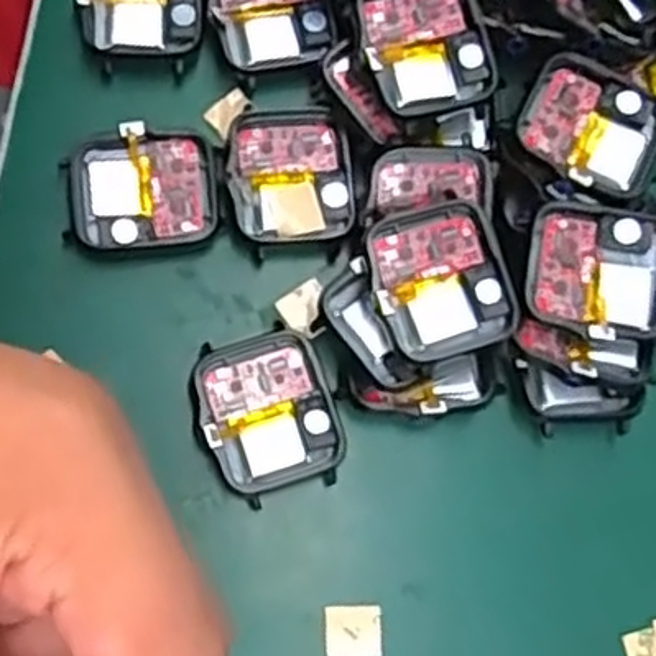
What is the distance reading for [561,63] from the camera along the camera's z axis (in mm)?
311

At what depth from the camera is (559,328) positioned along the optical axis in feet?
0.98

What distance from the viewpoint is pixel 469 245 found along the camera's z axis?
11.63 inches

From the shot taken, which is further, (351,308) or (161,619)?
(351,308)

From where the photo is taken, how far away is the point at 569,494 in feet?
1.02

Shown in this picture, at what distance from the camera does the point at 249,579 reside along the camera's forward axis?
0.960 feet

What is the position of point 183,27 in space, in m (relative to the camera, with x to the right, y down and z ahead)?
(-0.045, -0.094, 0.319)

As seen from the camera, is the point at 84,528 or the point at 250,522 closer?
the point at 84,528

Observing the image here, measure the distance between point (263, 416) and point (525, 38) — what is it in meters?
0.14

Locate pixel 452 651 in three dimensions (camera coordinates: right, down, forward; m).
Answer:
(0.036, 0.093, 0.298)

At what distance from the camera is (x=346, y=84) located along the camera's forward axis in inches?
12.24

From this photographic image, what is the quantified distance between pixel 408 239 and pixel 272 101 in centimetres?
6.6

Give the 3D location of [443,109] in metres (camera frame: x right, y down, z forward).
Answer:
(0.034, -0.065, 0.306)

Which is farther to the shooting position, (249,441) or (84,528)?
(249,441)

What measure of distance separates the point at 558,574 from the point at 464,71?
0.494ft

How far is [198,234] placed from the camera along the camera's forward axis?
307 mm

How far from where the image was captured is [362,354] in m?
0.29

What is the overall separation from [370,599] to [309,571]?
0.063 feet

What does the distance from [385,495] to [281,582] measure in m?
0.04

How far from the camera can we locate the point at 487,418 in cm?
31.6

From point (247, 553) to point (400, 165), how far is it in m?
0.12
